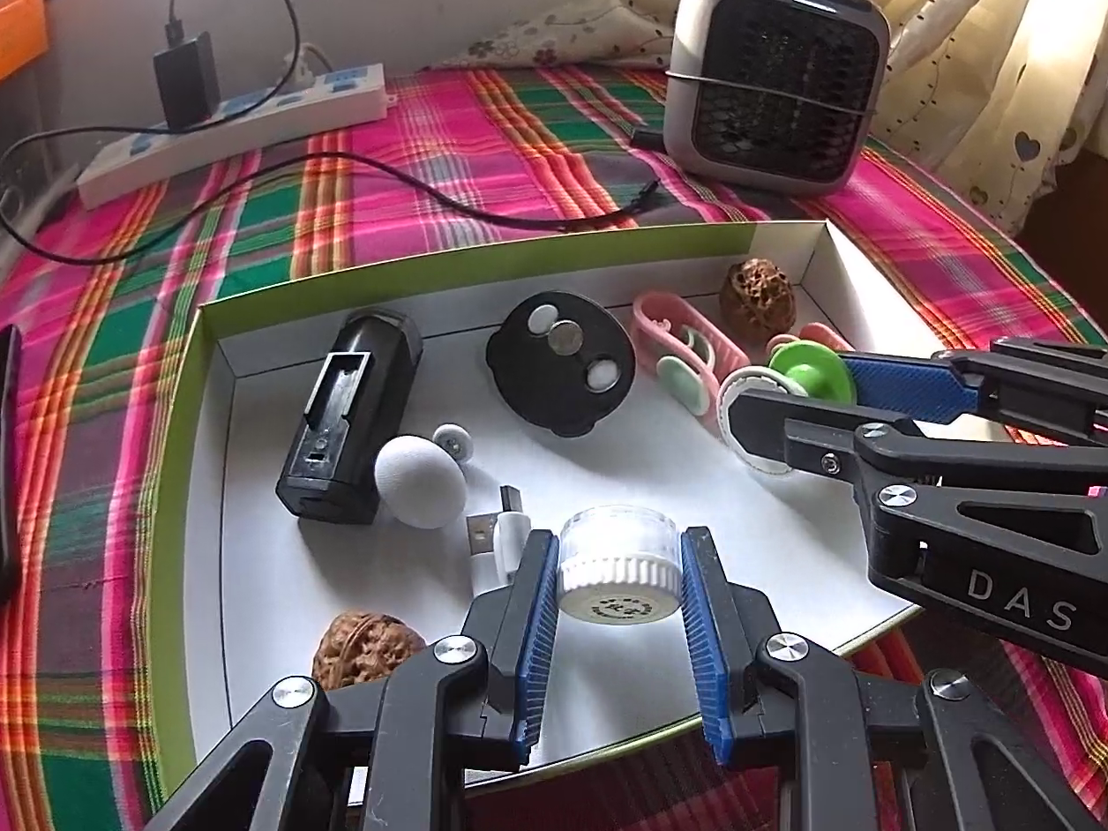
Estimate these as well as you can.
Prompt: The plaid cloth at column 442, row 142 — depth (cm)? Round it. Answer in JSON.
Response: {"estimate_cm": 29}

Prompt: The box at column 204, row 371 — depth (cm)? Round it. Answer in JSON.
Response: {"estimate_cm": 13}

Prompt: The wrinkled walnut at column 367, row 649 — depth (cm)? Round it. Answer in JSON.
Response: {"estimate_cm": 9}

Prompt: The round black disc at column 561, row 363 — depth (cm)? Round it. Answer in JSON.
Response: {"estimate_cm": 16}

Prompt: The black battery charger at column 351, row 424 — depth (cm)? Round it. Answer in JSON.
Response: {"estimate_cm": 13}

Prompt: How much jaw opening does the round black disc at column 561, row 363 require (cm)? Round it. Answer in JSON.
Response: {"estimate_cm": 4}

